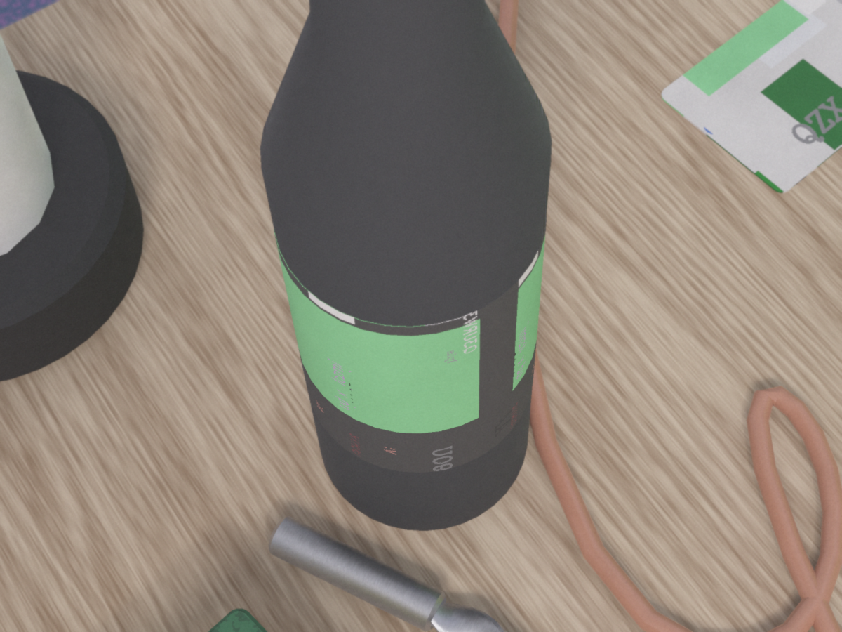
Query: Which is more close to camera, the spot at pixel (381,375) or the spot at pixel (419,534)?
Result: spot at pixel (381,375)
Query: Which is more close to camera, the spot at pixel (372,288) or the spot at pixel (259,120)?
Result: spot at pixel (372,288)
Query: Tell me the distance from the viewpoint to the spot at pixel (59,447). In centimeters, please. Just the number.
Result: 42.0
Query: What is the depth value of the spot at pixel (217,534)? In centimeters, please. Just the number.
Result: 40.6
